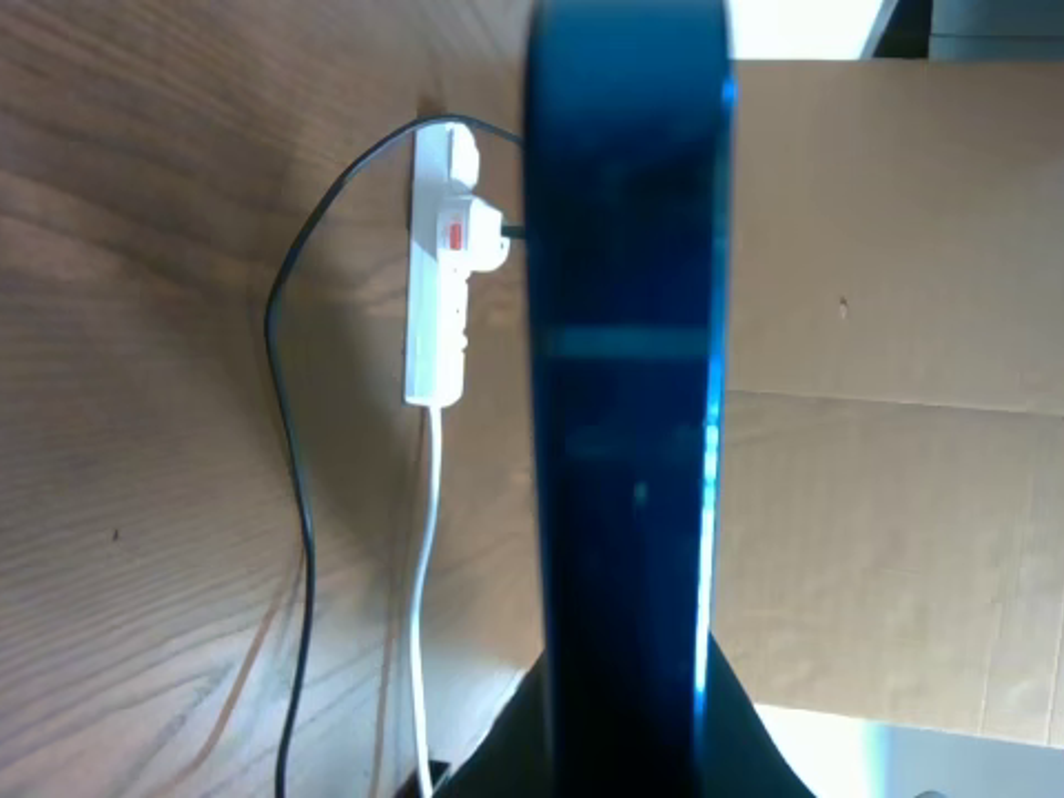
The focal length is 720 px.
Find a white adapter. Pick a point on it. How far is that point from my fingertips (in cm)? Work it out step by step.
Where the fingertips would meet: at (634, 654), depth ≈ 9.5 cm
White adapter: at (455, 222), depth ≈ 49.1 cm
Ahead = object depth - fingertip depth = 49.1 - 9.5 = 39.6 cm
Right of the fingertips ≈ -12.6 cm
Down from the fingertips ≈ -15.4 cm
Straight-line distance = sqrt(ahead^2 + right^2 + down^2) = sqrt(39.6^2 + (-12.6)^2 + (-15.4)^2) = 44.3 cm
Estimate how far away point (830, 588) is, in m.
0.915
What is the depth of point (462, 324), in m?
0.553
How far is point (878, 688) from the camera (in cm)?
91.5
